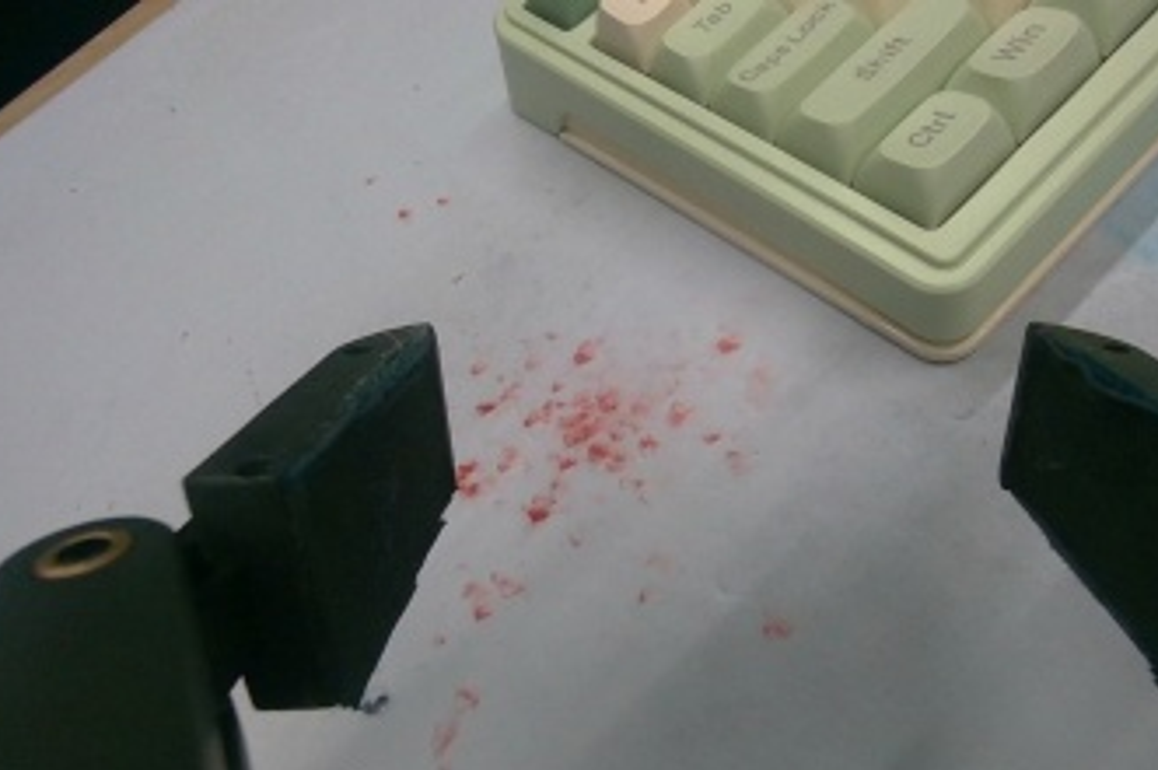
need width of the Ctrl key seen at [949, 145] 0.022 m
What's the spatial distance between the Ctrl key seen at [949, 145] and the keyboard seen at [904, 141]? 0.008 m
